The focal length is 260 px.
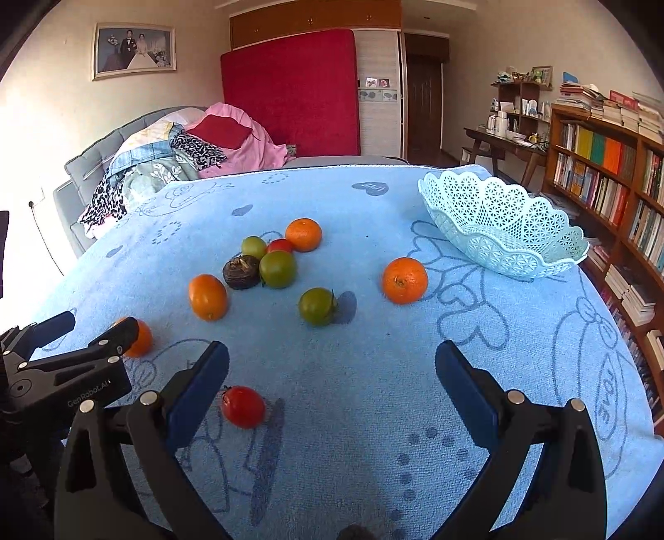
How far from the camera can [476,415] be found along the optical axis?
0.214ft

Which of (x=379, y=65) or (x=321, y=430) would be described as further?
(x=379, y=65)

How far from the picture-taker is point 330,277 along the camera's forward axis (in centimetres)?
24.1

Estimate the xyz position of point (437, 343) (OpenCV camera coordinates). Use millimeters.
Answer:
(80, 52, 171)

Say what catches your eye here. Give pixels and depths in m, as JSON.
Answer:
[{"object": "blue towel", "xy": [372, 366], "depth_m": 0.165}, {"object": "red tomato", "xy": [243, 406], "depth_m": 0.127}, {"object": "lattice basket", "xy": [504, 231], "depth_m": 0.281}]

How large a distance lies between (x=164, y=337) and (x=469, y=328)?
258 millimetres

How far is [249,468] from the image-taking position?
0.112 metres

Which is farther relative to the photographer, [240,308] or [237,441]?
[240,308]

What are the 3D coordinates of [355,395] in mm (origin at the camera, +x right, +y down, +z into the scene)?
(17, 78, 149)

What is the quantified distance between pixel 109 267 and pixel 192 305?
0.227 metres

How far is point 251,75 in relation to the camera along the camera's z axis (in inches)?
96.23

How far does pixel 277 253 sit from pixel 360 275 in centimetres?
8.1

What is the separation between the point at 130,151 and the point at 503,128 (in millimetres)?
2647

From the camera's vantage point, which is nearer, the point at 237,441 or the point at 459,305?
the point at 237,441

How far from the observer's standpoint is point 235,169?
1.337m

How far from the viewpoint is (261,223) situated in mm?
336

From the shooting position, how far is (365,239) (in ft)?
0.950

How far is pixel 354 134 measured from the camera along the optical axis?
2732 millimetres
